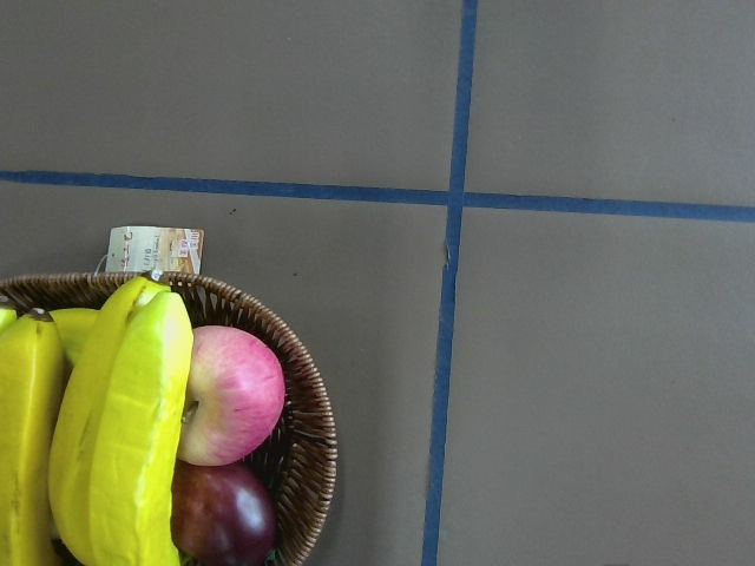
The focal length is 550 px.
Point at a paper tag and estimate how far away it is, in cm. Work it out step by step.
Position in the image: (139, 248)
Opposite edges: (109, 248), (201, 250)
Apparent span = √((201 − 109)² + (250 − 248)²) = 92 px
Actual span ≈ 7.0 cm
Depth = focal length × actual span / apparent span = 550 × 7.0 / 92 = 41.8 cm
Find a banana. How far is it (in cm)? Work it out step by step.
Position in the image: (79, 418)
Opposite edges: (62, 537), (134, 277)
Apparent span = √((134 − 62)² + (537 − 277)²) = 270 px
Actual span ≈ 14.8 cm
Depth = focal length × actual span / apparent span = 550 × 14.8 / 270 = 30.1 cm
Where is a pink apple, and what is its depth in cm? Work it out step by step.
Position in the image: (237, 386)
Opposite edges: (225, 464), (243, 332)
Apparent span = √((243 − 225)² + (464 − 332)²) = 133 px
Actual span ≈ 7.7 cm
Depth = focal length × actual span / apparent span = 550 × 7.7 / 133 = 31.8 cm
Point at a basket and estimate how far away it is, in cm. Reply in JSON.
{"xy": [295, 462], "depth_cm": 37.2}
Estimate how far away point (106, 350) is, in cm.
29.9
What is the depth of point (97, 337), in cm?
30.7
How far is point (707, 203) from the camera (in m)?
0.361
